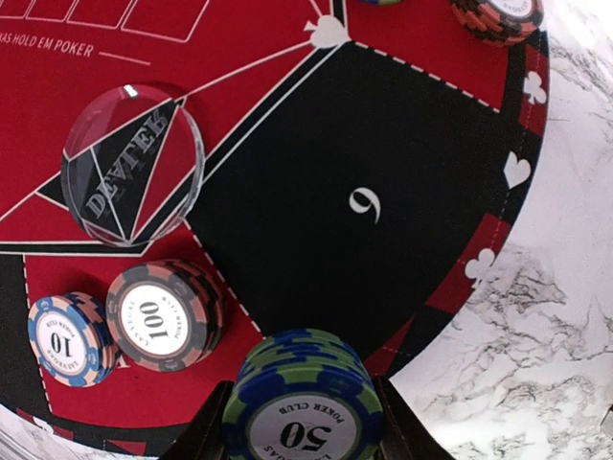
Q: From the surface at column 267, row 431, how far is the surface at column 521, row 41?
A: around 17.6cm
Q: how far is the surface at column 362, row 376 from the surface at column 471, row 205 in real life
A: around 8.0cm
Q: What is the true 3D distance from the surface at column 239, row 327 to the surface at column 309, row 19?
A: around 12.1cm
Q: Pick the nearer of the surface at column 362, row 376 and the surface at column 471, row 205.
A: the surface at column 362, row 376
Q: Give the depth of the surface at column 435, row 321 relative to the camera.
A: around 11.9cm
